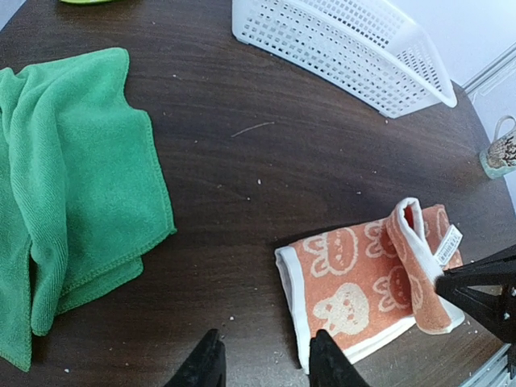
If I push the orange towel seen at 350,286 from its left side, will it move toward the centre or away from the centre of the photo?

Away from the centre.

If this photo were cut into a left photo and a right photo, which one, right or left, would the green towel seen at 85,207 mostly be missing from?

Right.

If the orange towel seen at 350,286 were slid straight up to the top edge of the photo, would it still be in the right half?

Yes.

